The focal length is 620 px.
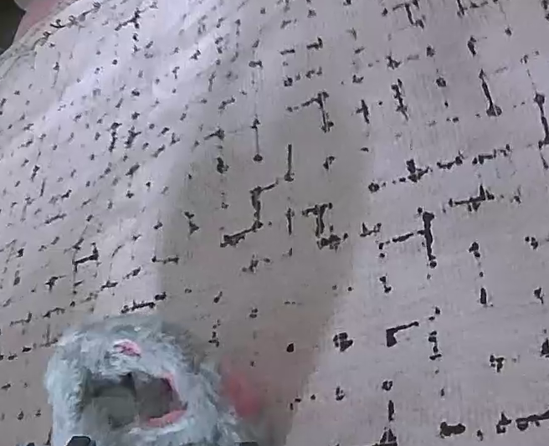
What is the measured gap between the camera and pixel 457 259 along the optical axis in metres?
0.223

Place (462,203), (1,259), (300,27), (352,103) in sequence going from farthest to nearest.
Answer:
1. (1,259)
2. (300,27)
3. (352,103)
4. (462,203)

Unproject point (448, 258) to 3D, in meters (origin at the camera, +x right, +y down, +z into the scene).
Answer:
(0.064, 0.012, 0.224)

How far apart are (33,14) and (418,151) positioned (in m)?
0.637

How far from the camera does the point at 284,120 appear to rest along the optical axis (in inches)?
12.31

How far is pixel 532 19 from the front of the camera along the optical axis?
25.9 cm

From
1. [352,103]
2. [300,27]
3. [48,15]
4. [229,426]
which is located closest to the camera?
[229,426]

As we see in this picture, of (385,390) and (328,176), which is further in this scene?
(328,176)

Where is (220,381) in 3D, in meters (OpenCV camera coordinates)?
(-0.017, 0.051, 0.197)

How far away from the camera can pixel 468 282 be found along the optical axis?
0.708ft

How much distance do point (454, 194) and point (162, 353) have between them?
0.413ft

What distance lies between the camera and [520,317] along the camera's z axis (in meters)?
0.199

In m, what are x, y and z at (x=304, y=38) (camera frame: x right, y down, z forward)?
(0.019, -0.103, 0.338)

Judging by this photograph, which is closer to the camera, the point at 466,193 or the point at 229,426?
the point at 229,426

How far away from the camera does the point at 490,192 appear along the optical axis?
230mm

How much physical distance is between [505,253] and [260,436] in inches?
4.49

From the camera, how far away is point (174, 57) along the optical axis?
1.405 feet

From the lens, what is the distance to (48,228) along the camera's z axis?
0.423 metres

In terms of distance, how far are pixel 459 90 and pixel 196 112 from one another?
164 millimetres

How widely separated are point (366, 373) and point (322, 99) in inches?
5.64

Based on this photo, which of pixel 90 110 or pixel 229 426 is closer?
pixel 229 426

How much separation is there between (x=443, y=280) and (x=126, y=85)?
1.029ft

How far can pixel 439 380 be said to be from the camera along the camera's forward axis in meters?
0.202
